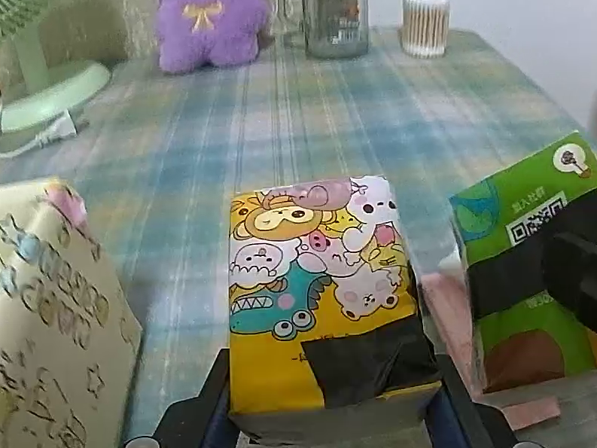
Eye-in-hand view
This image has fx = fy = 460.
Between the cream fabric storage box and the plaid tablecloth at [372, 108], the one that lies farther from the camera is the plaid tablecloth.
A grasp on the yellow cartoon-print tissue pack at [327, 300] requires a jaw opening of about 4.7 cm.
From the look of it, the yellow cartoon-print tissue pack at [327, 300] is 11.5 cm from the camera.
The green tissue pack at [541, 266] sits 12.2 cm from the camera.
